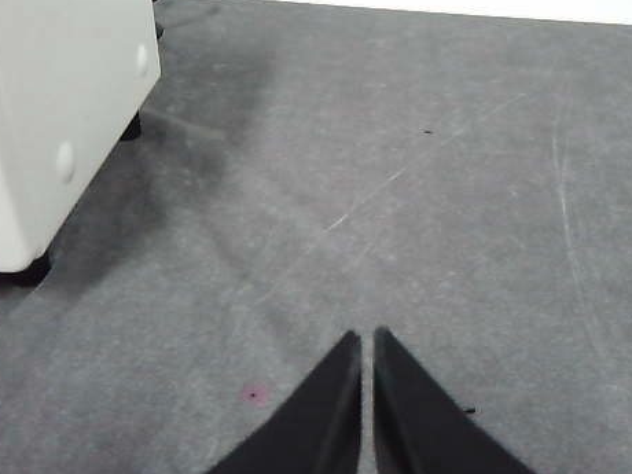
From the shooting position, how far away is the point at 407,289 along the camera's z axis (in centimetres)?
30.5

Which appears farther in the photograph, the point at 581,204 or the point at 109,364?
the point at 581,204

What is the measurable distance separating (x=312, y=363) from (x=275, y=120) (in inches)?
8.86

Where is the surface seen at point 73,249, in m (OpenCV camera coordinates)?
(-0.120, 0.006, 0.321)

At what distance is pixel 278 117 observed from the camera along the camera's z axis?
0.45m

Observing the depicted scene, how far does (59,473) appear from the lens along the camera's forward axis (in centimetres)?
22.6

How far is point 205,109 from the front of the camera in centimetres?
45.2

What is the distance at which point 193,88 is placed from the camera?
47.9cm

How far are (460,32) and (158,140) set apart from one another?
356 mm

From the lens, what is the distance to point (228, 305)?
292 mm

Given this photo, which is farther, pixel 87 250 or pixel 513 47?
pixel 513 47

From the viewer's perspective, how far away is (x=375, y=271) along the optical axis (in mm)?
315

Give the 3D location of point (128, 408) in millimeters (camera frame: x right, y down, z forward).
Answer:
(-71, 65, 248)

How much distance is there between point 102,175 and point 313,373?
30.7 centimetres

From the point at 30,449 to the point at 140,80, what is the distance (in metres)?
0.22

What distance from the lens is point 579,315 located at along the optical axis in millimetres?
293

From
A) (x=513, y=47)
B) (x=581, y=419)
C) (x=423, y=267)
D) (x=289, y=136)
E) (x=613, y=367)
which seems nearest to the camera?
(x=581, y=419)

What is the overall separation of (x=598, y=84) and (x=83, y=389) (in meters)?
0.47

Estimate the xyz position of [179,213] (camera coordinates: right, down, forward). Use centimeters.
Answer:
(-7.5, -1.3, 34.8)

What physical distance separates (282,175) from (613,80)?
0.34 metres

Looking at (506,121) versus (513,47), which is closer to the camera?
(506,121)

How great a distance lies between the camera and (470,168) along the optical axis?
0.40 m

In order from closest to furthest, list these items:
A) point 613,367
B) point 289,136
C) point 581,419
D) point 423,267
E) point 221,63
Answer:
1. point 581,419
2. point 613,367
3. point 423,267
4. point 289,136
5. point 221,63
